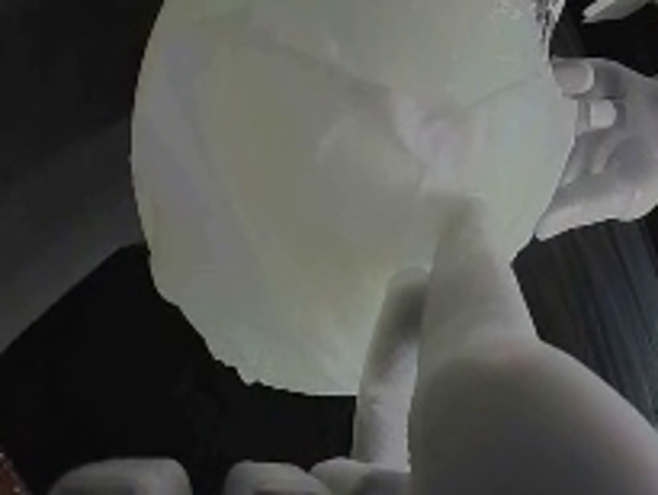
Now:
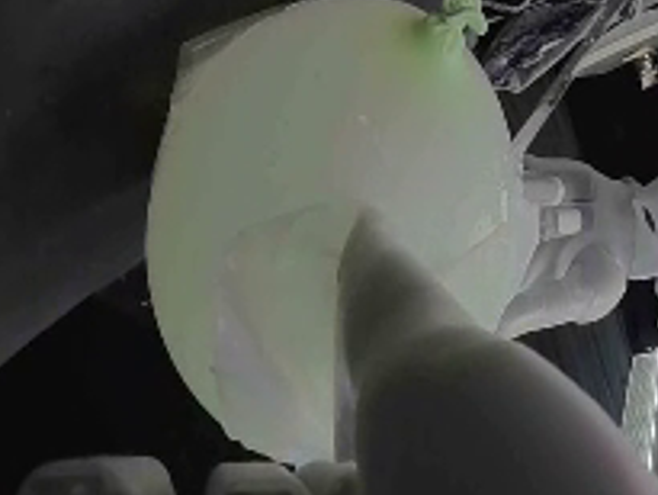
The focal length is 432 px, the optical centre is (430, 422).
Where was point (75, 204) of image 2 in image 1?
[96, 111]
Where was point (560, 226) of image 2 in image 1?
[593, 119]
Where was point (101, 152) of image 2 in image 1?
[121, 46]
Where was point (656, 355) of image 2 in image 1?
out of view
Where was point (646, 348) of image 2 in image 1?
out of view
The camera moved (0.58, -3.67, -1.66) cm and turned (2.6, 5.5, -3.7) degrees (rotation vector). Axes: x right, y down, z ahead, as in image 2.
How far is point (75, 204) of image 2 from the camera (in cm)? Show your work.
In image 1: (96, 111)
Lens distortion: too large to triangulate
Depth by eye ≈ 15.0 cm
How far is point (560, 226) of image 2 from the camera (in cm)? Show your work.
In image 1: (593, 119)
Lens distortion: too large to triangulate
Depth by eye ≈ 29.1 cm
